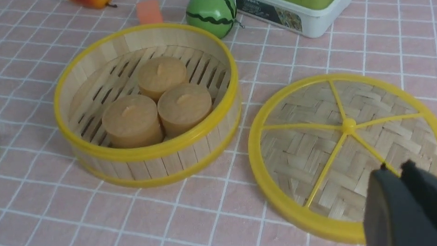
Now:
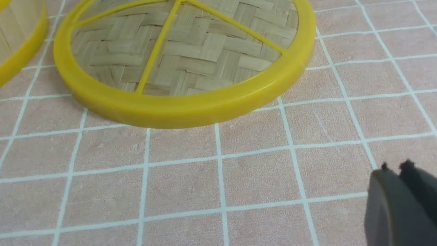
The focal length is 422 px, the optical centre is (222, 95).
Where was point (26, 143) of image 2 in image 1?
[227, 220]
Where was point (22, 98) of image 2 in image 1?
[224, 179]
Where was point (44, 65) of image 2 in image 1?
[238, 151]
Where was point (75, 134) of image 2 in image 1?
[259, 222]
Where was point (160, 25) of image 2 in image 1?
[328, 153]
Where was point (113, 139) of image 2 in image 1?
[284, 235]
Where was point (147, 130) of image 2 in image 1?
[307, 235]
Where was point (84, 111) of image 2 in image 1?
[264, 203]
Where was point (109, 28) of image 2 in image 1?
[289, 141]
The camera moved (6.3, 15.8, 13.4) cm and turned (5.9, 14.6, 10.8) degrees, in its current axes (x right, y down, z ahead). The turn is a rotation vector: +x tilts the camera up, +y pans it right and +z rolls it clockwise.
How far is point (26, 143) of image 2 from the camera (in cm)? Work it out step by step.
Same point in image 1: (227, 220)
Lens distortion: small
Without the rotation = (227, 220) rotated by (-5.9, -14.6, -10.8) degrees = (146, 280)
Parallax in y = 280 - 143 = 137 px
Pixels from centre = 280 - 95 = 185 px
Depth = (focal length * move down - pixels from centre * move ahead) / parallax = (422 * 15.8 - 185 * 13.4) / 137 = (6667.6 - 2479) / 137 = 4188.6 / 137 = 30.6 cm
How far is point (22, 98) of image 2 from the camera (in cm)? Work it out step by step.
Same point in image 1: (224, 179)
Lens distortion: small
Without the rotation = (224, 179) rotated by (-5.9, -14.6, -10.8) degrees = (135, 237)
Parallax in y = 237 - 98 = 139 px
Pixels from centre = 237 - 95 = 142 px
Depth = (focal length * move down - pixels from centre * move ahead) / parallax = (422 * 15.8 - 142 * 13.4) / 139 = (6667.6 - 1902.8) / 139 = 4764.8 / 139 = 34.3 cm
